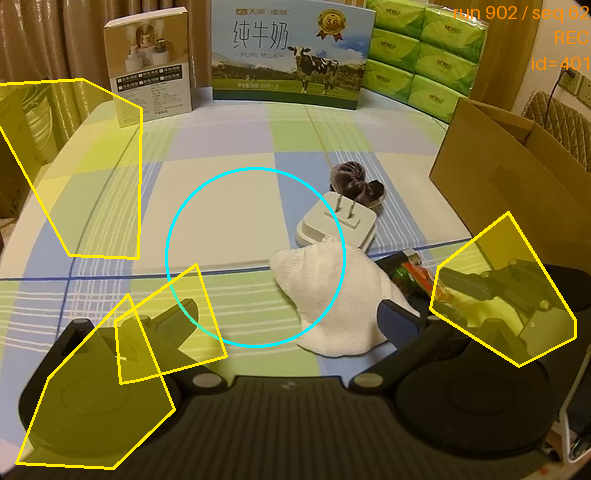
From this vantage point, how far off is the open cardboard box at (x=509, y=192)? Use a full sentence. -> The depth of the open cardboard box at (x=509, y=192) is 0.210 m.
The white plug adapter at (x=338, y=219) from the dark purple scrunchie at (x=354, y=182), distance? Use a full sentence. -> Taking depth into account, the white plug adapter at (x=338, y=219) and the dark purple scrunchie at (x=354, y=182) are 0.049 m apart.
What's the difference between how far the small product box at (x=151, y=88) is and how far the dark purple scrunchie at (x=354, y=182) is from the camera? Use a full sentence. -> The extra depth of the small product box at (x=151, y=88) over the dark purple scrunchie at (x=354, y=182) is 0.093 m.
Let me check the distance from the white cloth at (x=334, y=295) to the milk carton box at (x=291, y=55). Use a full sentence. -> Measured point to point, the white cloth at (x=334, y=295) and the milk carton box at (x=291, y=55) are 0.405 m apart.
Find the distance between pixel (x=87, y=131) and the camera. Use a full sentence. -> The camera is separated from pixel (x=87, y=131) by 0.368 m.
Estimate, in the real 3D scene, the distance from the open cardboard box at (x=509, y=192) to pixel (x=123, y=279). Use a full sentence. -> The 3D distance between the open cardboard box at (x=509, y=192) and pixel (x=123, y=279) comes to 0.377 m.
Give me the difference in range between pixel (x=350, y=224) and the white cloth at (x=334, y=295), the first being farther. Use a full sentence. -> Pixel (x=350, y=224) sits deeper in the scene than the white cloth at (x=334, y=295), by 0.057 m.
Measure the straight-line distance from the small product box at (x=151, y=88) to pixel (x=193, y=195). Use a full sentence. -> The small product box at (x=151, y=88) and pixel (x=193, y=195) are 0.231 m apart.
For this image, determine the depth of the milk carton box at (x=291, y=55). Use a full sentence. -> The distance between the lens and the milk carton box at (x=291, y=55) is 0.392 m.
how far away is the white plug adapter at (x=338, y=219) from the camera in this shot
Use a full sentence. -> The distance from the camera to the white plug adapter at (x=338, y=219) is 0.232 m.
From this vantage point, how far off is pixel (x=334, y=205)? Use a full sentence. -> The z-distance from the camera to pixel (x=334, y=205) is 0.242 m.
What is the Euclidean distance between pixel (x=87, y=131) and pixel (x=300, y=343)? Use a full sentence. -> The actual distance between pixel (x=87, y=131) and pixel (x=300, y=343) is close to 0.485 m.
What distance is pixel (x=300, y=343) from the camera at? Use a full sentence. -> The distance from the camera to pixel (x=300, y=343) is 0.183 m.
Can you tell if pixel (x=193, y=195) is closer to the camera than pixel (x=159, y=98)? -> yes
